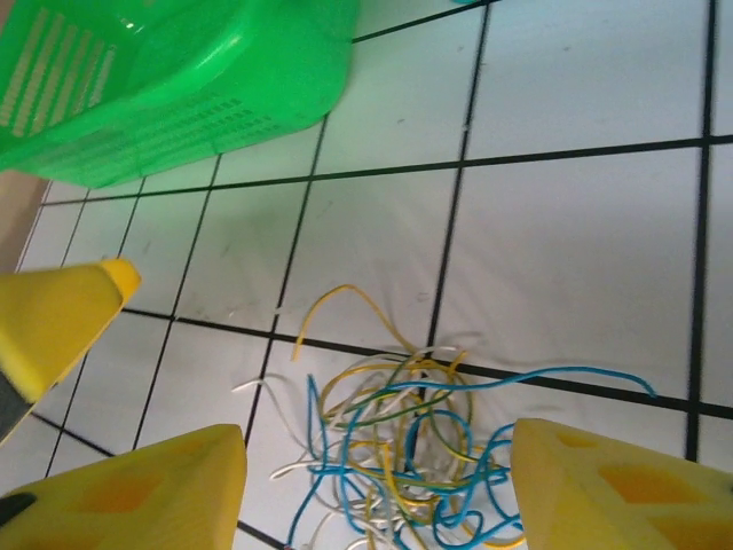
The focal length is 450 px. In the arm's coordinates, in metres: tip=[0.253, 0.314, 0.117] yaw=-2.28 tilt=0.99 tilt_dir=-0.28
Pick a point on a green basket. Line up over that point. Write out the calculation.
Green basket: at (141, 92)
Where the gripper would land: (520, 454)
Offset right in the image ≈ -0.129 m
Offset up in the image ≈ 0.167 m
Image right, in the arm's axes = (cos(yaw), sin(yaw)) = (cos(-2.28), sin(-2.28)) = (-0.651, -0.759)
Image up, in the arm's axes = (-sin(yaw), cos(yaw)) = (0.759, -0.651)
Move = offset right * image right + offset up * image up = -0.129 * (-0.651, -0.759) + 0.167 * (0.759, -0.651) = (0.211, -0.011) m
New position = tip + move = (0.253, 0.314) + (0.211, -0.011) = (0.464, 0.303) m
Length of the move = sqrt(0.211^2 + (-0.011)^2) = 0.211 m
Already lined up (within 0.02 m)? 0.211 >= 0.02, so no
